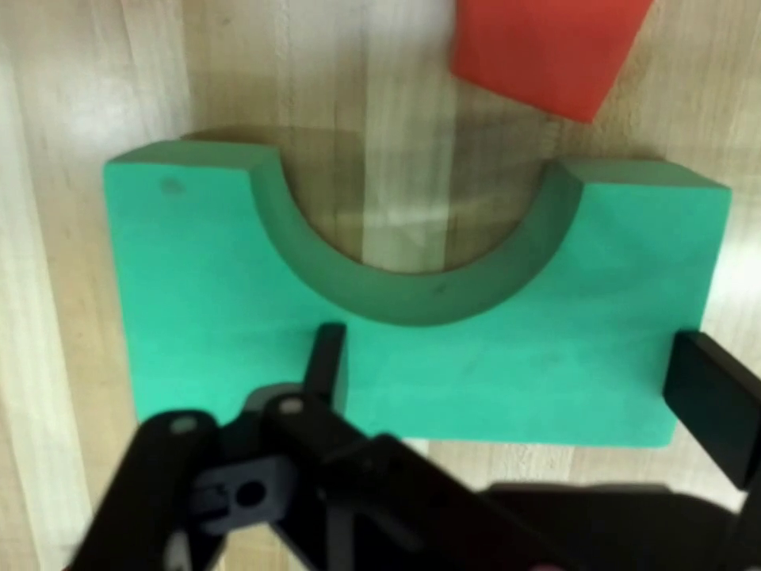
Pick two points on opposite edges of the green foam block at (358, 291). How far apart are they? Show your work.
True size ≈ 15.2 cm
Edge pixels: (118, 281), (703, 306)
Apparent size = √((703 - 118)² + (306 - 281)²) = 586 px
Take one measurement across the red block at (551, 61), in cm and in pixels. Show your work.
True size ≈ 3.8 cm
Edge pixels: (453, 61), (623, 61)
Apparent size = 623 - 453 = 170 px
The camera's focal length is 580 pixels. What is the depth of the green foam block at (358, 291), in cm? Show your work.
Depth = focal length × true size / apparent size = 580 × 15.2 / 586 = 15.0 cm
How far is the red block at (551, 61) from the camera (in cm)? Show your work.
Depth = focal length × true size / apparent size = 580 × 3.8 / 170 = 13.0 cm
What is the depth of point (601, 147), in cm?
17.1
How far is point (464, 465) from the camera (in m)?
0.214
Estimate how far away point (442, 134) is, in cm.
17.3
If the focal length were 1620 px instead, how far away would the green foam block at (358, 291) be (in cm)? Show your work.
Depth = focal length × true size / apparent size = 1620 × 15.2 / 586 = 42.0 cm
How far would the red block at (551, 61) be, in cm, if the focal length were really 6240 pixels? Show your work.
Depth = focal length × true size / apparent size = 6240 × 3.8 / 170 = 139.5 cm
